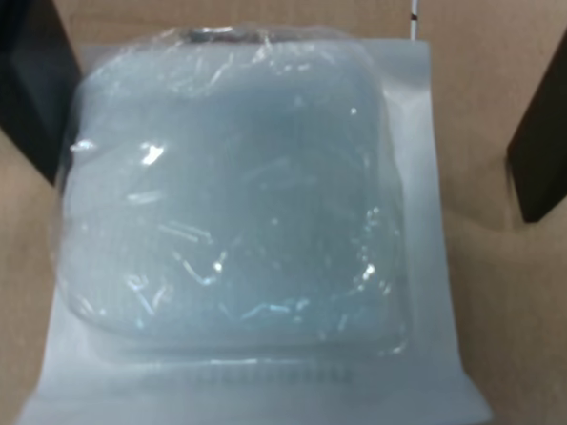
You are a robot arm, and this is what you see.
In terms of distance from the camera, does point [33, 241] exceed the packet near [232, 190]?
yes
